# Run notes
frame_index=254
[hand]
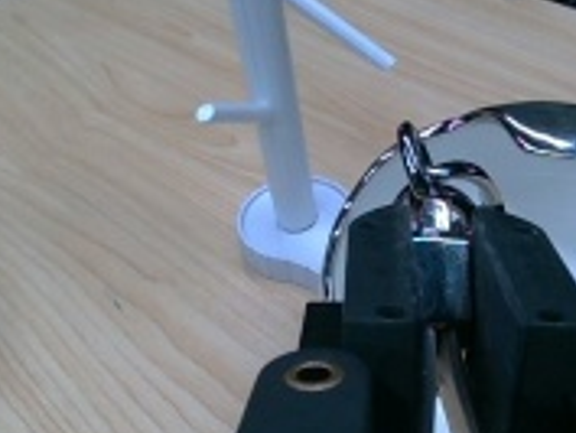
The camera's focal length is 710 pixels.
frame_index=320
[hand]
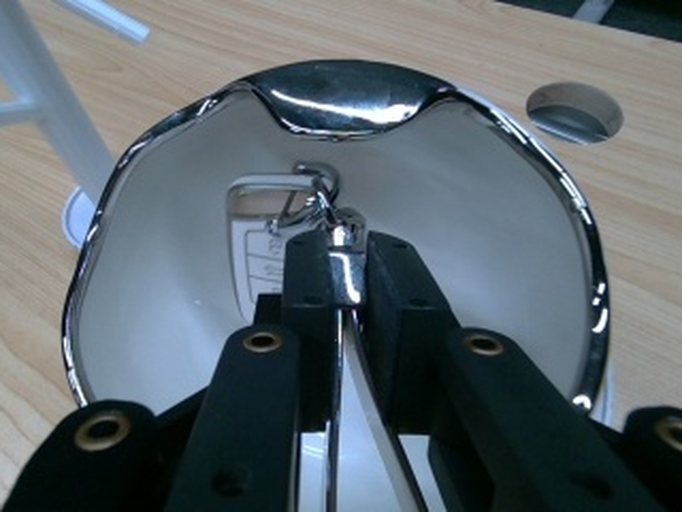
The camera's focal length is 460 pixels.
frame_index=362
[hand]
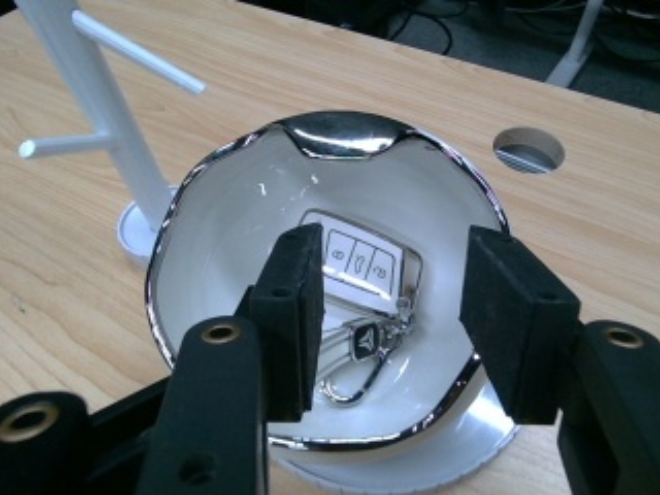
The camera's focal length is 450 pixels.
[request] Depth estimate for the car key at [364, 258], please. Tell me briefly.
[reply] 213 mm.
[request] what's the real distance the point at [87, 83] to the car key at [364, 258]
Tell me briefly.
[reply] roughly 143 mm
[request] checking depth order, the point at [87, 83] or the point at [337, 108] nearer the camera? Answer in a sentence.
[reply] The nearer one is the point at [87, 83].
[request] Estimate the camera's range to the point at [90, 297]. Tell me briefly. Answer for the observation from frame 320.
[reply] Approximately 118 mm.
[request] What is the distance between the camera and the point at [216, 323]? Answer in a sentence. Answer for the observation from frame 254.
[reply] It's about 328 mm away.
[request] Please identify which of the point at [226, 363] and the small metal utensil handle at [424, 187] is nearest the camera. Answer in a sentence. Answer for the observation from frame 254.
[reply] The small metal utensil handle at [424, 187] is in front.
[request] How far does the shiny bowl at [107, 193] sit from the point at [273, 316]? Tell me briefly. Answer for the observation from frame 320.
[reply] roughly 65 mm
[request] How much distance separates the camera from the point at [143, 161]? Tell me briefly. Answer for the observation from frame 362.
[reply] 239 mm from the camera.
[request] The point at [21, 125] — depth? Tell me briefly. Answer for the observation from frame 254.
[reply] Looks like 465 mm.
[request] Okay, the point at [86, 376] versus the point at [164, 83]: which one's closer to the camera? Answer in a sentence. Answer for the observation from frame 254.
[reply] The nearer one is the point at [86, 376].
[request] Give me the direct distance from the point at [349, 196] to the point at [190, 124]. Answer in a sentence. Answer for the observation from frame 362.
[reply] The distance is about 199 mm.
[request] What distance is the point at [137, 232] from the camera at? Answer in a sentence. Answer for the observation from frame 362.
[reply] It's about 278 mm away.
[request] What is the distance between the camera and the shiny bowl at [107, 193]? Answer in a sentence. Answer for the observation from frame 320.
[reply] The camera is 122 mm from the shiny bowl at [107, 193].
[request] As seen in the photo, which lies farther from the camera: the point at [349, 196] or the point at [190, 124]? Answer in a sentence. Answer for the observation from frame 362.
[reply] I think the point at [190, 124].
